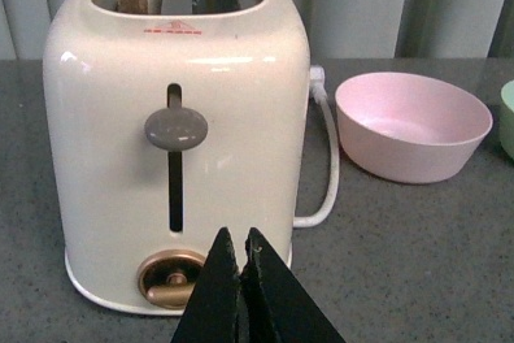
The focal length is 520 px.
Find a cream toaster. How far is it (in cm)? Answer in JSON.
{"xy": [177, 121], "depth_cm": 19.4}
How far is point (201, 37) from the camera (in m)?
0.216
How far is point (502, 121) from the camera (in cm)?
42.0
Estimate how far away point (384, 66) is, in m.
0.583
